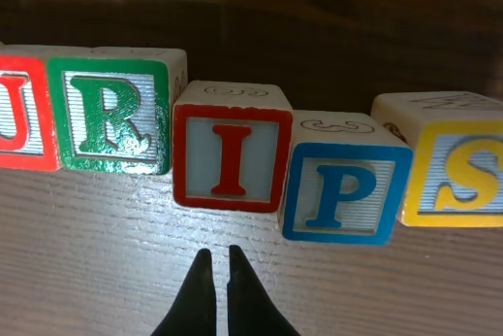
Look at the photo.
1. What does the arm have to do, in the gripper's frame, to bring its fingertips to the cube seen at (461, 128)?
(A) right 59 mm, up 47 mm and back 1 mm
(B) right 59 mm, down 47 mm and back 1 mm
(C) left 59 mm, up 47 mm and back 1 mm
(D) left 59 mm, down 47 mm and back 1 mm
(A) right 59 mm, up 47 mm and back 1 mm
